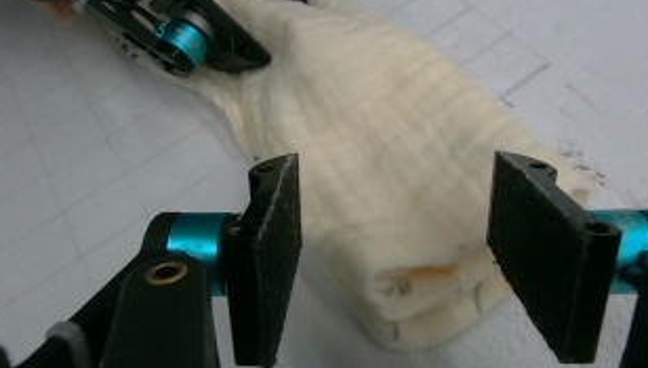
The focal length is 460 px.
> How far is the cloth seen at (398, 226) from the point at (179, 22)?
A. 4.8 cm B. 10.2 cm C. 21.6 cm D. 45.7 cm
B.
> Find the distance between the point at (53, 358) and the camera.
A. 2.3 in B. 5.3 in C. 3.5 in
A.
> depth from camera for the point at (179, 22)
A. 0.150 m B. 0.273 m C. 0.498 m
A.
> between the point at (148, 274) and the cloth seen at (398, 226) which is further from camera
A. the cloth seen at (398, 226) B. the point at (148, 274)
A.
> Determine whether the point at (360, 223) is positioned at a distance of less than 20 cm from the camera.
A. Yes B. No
A.
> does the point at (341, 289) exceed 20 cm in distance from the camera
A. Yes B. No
B.
